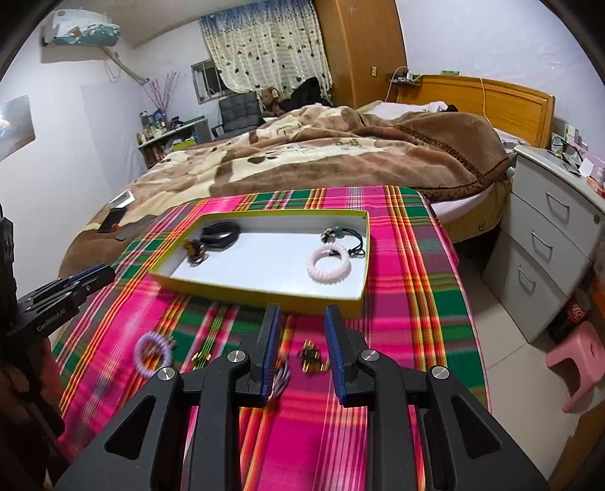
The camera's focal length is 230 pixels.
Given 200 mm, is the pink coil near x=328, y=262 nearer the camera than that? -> Nope.
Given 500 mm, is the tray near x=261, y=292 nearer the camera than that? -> Yep.
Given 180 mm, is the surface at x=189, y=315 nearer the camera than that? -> Nope.
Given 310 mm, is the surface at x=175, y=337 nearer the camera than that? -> Yep.
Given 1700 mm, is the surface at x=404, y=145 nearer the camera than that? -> Yep.
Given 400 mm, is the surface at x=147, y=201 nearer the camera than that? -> Nope.
